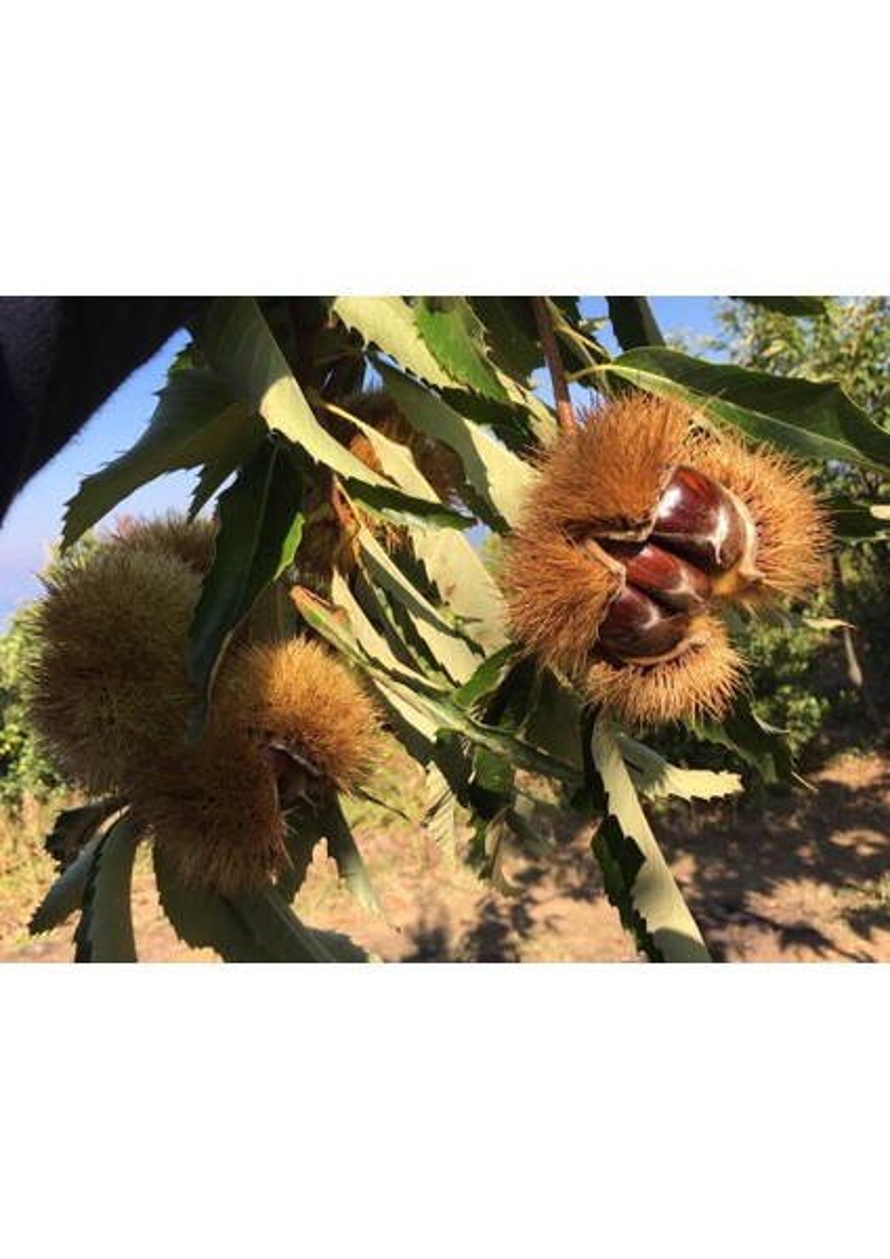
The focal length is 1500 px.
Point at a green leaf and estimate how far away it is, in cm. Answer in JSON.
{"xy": [246, 552], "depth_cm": 43.5}
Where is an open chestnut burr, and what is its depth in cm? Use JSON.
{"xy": [658, 557], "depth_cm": 37.5}
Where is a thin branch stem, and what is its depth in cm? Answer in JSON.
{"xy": [555, 364], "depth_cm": 40.6}
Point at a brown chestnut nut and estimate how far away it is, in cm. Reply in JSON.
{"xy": [662, 575], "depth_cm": 37.4}
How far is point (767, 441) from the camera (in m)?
0.41
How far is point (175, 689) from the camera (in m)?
0.45
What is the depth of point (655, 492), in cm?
37.3
